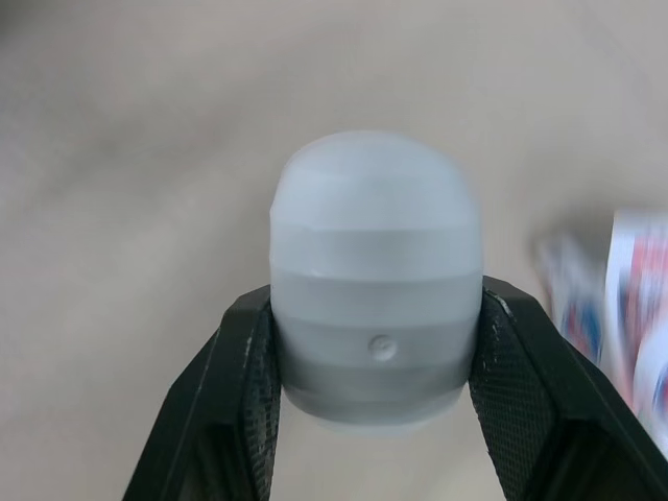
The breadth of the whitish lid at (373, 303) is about 4.1 centimeters.
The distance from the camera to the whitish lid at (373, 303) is 7.2 centimeters.
